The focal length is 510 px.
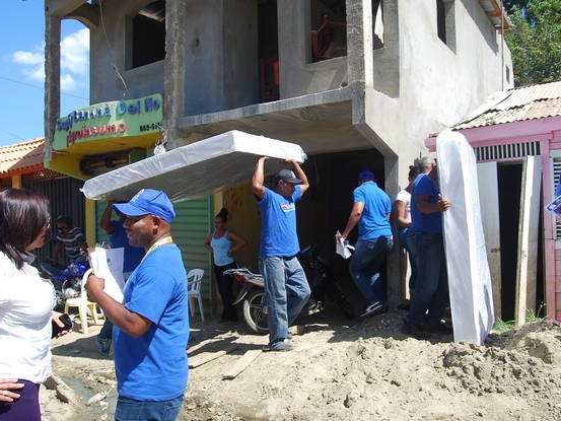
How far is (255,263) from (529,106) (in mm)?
4664

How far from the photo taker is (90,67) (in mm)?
10410

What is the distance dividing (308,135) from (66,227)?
182 inches

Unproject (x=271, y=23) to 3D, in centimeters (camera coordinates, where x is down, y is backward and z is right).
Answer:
(-356, -977, -17)

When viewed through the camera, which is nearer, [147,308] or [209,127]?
[147,308]

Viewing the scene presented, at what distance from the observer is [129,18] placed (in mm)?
9797

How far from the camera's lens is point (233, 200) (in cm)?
807

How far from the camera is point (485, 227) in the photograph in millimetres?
6102

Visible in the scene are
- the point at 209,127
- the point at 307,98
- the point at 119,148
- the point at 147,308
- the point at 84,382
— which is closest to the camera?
the point at 147,308

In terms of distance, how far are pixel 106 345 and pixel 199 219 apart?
2.96m

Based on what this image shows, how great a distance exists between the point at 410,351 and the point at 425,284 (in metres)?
0.67

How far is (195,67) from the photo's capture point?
8453mm

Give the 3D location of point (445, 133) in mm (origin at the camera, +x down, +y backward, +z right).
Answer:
(-704, -4645, 1511)

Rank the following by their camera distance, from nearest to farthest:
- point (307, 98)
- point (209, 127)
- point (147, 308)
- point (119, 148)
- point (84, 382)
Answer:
point (147, 308), point (84, 382), point (307, 98), point (209, 127), point (119, 148)

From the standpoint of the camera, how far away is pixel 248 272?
20.6 feet

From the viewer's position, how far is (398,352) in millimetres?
4717

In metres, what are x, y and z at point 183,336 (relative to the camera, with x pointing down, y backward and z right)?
(0.59, -2.42, -0.46)

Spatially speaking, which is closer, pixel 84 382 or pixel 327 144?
pixel 84 382

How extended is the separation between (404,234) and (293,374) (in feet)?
7.82

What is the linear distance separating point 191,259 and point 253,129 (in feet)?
8.13

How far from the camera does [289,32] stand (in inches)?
290

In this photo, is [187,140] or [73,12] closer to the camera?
[187,140]

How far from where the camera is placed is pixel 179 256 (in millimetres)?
2446
